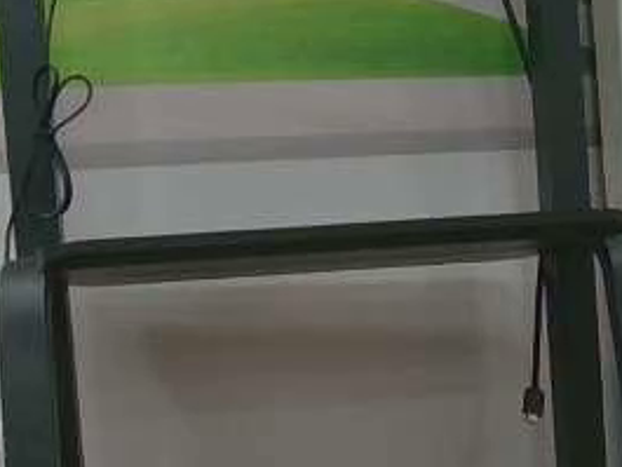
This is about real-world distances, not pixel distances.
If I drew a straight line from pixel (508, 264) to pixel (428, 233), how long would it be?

Somewhere around 35.4 cm.

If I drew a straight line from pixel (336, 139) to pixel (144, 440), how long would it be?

Somewhere around 39.0 cm.

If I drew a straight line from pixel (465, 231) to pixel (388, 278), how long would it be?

Somewhere around 30.4 cm.

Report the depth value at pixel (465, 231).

It's about 74.0 cm away.

